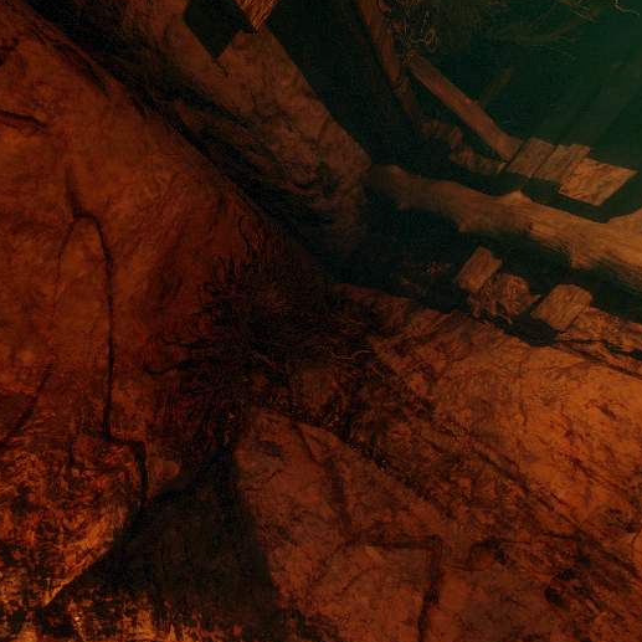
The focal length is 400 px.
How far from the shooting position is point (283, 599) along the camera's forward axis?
11.1 feet

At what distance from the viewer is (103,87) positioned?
2663 mm

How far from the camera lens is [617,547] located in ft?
8.53

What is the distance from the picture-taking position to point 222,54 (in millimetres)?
3008

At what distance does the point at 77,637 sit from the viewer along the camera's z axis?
2660 millimetres

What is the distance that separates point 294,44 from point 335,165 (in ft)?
3.43

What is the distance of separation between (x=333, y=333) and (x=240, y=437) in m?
1.46

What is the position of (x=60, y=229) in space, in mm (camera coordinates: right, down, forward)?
(-1662, -578, 2440)

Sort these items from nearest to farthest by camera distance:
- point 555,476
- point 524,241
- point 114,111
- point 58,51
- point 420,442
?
point 58,51
point 114,111
point 555,476
point 524,241
point 420,442

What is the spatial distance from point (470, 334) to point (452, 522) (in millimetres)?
1564

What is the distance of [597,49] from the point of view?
4.04 metres

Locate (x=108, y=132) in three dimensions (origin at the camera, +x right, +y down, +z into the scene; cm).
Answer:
(-143, -126, 264)

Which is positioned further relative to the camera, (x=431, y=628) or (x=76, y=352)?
(x=431, y=628)

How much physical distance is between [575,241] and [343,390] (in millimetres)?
2188

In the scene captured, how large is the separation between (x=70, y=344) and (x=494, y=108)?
4.49 meters

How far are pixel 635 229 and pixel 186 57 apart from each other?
342 cm

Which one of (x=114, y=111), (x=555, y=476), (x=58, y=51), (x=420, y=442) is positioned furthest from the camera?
(x=420, y=442)

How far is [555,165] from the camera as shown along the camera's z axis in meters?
3.52

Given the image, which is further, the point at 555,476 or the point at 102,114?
the point at 555,476

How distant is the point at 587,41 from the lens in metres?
4.09

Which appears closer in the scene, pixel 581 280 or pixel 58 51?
pixel 58 51

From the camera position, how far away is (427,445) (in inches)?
132

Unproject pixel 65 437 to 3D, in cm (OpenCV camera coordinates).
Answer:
(-180, 82, 262)
